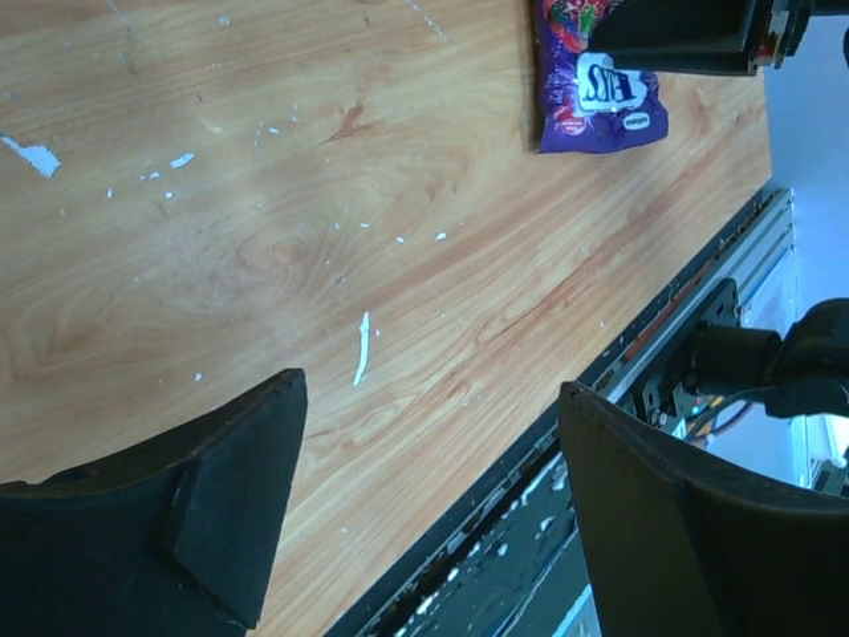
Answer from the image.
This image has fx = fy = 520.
the purple candy bag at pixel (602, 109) fingertip range - 244 mm
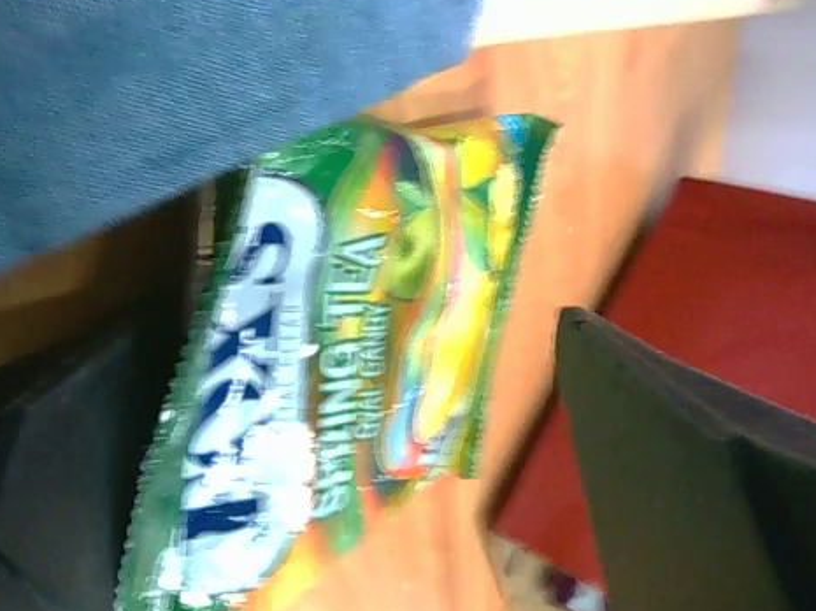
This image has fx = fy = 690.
the green packet fingertip range - 20 mm
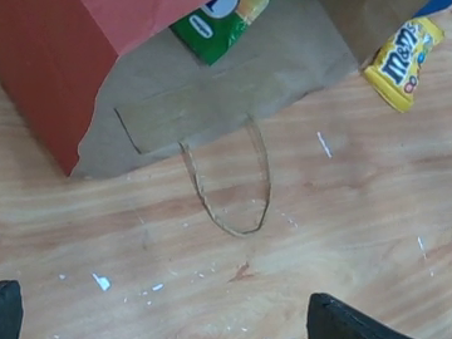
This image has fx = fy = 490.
the paper bag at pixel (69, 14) fingertip range - 139 mm
